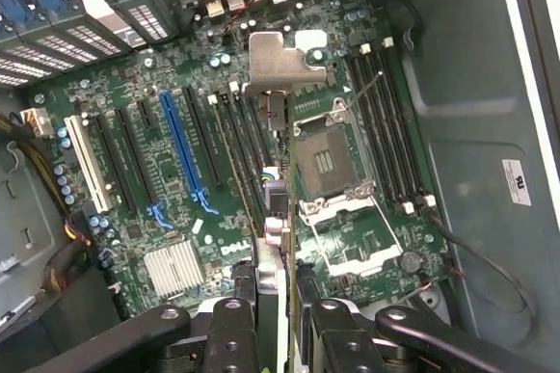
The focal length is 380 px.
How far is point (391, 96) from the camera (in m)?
0.336
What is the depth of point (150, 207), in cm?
32.9
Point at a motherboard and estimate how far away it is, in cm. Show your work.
Location: (165, 150)
Edge pixels: (86, 215), (411, 113)
Span in the image = sqrt((411 - 86)^2 + (215 - 113)^2) = 341 px
True span ≈ 30.4 cm
Distance from the camera = focal length * true span / span in the image = 380 * 30.4 / 341 = 33.9 cm
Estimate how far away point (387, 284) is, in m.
0.354
